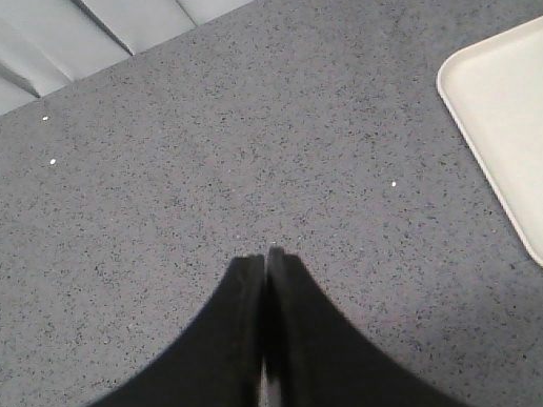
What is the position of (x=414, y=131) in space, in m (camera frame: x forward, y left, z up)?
(0.445, -0.123, 0.062)

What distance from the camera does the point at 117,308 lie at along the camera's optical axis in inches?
18.64

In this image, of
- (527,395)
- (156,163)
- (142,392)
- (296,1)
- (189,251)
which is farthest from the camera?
(296,1)

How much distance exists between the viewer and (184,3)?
1.960 feet

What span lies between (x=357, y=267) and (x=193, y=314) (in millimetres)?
146

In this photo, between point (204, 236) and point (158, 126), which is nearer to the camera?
point (204, 236)

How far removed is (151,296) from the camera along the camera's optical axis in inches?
18.36

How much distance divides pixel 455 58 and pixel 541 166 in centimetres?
12.2

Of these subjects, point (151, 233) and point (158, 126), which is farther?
point (158, 126)

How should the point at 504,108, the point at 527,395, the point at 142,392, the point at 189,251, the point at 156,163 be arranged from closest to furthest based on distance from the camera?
1. the point at 142,392
2. the point at 527,395
3. the point at 504,108
4. the point at 189,251
5. the point at 156,163

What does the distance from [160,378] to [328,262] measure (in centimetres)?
35.5

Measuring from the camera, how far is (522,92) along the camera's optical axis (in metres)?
0.42

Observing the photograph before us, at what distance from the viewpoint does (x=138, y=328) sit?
0.46 meters

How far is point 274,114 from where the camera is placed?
511 mm

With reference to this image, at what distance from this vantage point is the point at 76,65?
62.9 centimetres

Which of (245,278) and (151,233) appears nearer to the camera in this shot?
(245,278)

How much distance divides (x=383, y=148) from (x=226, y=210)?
0.500 feet

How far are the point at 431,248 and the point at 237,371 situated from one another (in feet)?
1.14

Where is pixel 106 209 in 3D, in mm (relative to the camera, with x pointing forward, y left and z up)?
(533, 170, -6)

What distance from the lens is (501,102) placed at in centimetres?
42.5

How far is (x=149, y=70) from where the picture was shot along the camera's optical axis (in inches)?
23.98

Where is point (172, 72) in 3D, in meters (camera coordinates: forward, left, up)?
(0.595, 0.116, 0.154)

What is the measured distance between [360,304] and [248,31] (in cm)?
34.2
